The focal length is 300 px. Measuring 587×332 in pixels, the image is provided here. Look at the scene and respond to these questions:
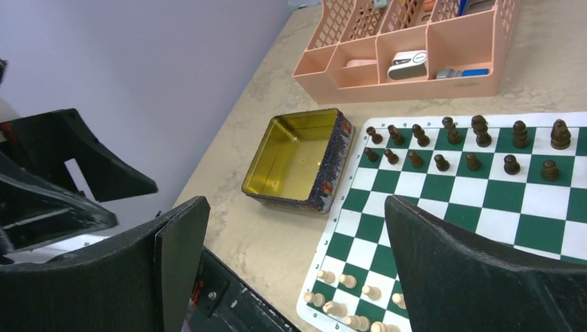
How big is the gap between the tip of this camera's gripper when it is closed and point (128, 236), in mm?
77

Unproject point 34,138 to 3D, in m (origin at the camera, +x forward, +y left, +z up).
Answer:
(0.273, 0.243, 0.030)

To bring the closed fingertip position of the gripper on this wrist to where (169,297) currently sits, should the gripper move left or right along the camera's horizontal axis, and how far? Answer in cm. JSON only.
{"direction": "left", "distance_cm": 4.4}

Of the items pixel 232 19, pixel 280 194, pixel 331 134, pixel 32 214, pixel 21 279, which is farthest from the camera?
pixel 232 19

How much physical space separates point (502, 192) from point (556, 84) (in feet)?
0.51

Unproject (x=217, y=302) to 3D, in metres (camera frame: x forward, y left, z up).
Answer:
(0.523, 0.143, -0.230)

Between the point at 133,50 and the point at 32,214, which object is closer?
the point at 32,214

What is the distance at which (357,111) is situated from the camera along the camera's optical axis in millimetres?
546

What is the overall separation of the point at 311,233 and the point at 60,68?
2.009 feet

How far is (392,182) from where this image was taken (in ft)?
1.42

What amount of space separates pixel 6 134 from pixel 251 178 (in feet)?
1.17

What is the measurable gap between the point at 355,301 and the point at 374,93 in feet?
1.08

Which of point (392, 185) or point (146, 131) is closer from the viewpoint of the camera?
point (392, 185)

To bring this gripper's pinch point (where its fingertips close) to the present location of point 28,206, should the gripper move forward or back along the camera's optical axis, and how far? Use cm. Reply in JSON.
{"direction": "forward", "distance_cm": 8.9}

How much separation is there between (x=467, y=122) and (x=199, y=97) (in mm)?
659

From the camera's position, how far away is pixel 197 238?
13.3 centimetres

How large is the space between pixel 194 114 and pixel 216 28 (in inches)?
9.40

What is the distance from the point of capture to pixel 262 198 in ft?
1.72

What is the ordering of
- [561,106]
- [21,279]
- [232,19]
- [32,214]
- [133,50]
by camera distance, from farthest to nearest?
1. [232,19]
2. [133,50]
3. [561,106]
4. [32,214]
5. [21,279]

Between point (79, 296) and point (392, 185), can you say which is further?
point (392, 185)

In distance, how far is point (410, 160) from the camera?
0.42 meters

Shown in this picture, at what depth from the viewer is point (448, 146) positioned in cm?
40.6

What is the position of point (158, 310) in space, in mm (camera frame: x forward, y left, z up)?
(97, 46, -46)

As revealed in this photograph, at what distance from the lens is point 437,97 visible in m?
0.45

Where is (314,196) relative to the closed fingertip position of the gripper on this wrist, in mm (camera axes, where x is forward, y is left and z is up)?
(300, -25, -23)

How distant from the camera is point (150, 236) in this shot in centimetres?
9.4

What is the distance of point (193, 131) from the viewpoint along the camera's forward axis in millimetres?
822
